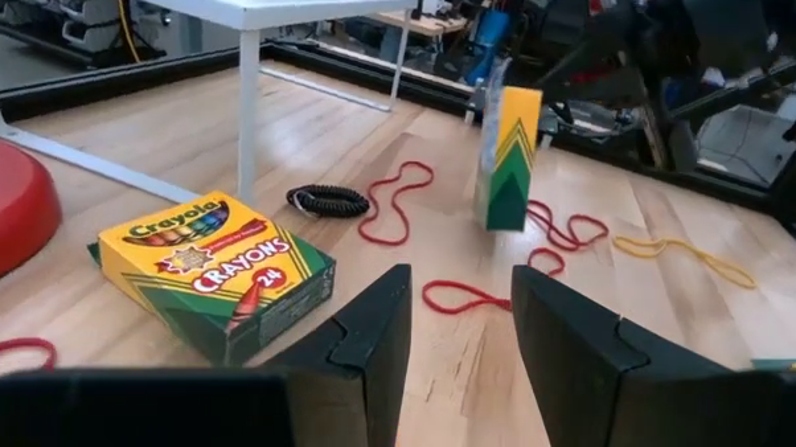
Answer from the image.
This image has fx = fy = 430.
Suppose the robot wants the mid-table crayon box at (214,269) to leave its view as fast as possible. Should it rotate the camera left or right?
right
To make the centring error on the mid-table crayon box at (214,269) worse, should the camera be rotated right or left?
right
